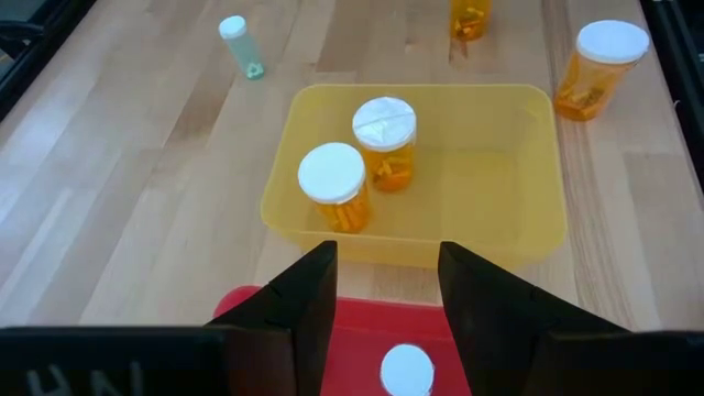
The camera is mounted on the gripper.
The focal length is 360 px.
1. Left or right of the gripper: the yellow bin at pixel (x=480, y=201)?
A) left
B) right
B) right
2. Would moving the gripper 10 cm in its pointing direction leave it still before the yellow bin at pixel (x=480, y=201)?
A) No
B) Yes
B) Yes
